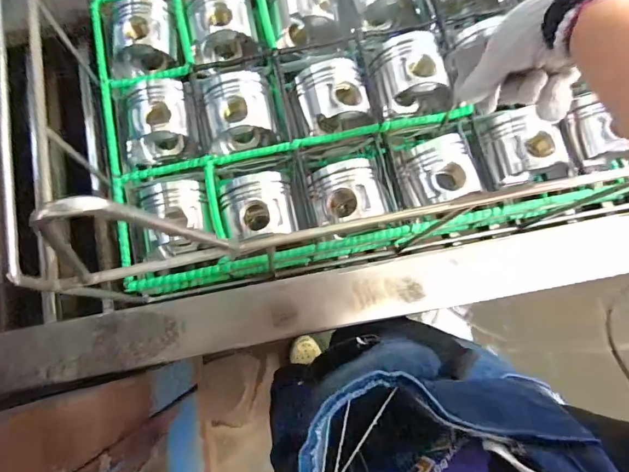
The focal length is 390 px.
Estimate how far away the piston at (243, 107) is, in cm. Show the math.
Endpoints: (231, 71), (245, 150)
True size ≈ 12.5 cm
Size in the image = √((245 − 231)² + (150 − 71)²) = 80 px
Depth = focal length × true size ÷ size in the image = 390 × 12.5 ÷ 80 = 60.9 cm
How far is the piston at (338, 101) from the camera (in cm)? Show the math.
Endpoints: (322, 60), (339, 132)
True size ≈ 11.4 cm
Size in the image = √((339 − 322)² + (132 − 60)²) = 74 px
Depth = focal length × true size ÷ size in the image = 390 × 11.4 ÷ 74 = 60.1 cm
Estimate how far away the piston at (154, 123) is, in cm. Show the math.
Endpoints: (158, 79), (158, 165)
True size ≈ 13.7 cm
Size in the image = 165 − 79 = 86 px
Depth = focal length × true size ÷ size in the image = 390 × 13.7 ÷ 86 = 62.1 cm
